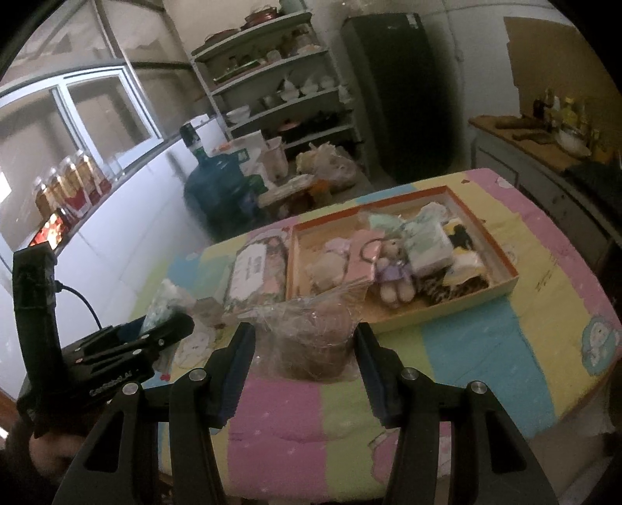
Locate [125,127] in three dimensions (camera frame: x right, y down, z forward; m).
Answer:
(-0.843, -0.643, 0.735)

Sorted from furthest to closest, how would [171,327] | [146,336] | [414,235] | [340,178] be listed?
[340,178]
[414,235]
[171,327]
[146,336]

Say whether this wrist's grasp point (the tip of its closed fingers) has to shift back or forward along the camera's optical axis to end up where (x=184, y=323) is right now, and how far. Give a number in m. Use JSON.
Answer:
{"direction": "forward", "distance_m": 0.043}

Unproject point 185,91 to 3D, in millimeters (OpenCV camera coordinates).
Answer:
(-1036, -1495, 1457)

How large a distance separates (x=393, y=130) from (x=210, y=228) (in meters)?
1.483

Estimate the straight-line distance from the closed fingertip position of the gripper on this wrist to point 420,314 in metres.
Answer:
0.164

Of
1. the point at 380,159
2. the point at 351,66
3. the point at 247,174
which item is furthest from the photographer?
the point at 380,159

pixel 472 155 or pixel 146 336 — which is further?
pixel 472 155

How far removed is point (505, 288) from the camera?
213 mm

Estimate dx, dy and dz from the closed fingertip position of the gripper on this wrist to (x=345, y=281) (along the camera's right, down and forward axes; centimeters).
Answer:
(4.7, -1.8, 16.5)

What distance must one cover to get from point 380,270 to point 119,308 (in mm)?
633

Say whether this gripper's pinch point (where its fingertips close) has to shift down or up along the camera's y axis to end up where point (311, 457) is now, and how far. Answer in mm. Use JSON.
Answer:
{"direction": "down", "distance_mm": 162}

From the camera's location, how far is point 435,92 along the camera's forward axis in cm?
128.1

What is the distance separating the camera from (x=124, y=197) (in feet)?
1.935

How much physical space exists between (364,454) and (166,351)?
205 millimetres

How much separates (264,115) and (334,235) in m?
1.857

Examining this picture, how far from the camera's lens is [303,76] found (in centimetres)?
158.0

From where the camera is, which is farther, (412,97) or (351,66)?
(351,66)

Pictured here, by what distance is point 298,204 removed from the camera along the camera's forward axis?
1.058m

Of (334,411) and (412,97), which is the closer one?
(334,411)

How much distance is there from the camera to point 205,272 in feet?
1.201

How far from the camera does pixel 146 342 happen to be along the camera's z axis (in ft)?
0.441

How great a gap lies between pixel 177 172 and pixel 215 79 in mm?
1078

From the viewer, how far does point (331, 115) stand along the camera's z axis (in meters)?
1.692

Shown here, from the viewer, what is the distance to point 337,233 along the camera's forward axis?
0.414 meters

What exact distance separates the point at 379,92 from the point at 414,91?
0.286 m

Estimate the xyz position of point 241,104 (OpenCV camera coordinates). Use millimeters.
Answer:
(-574, -1444, 1733)
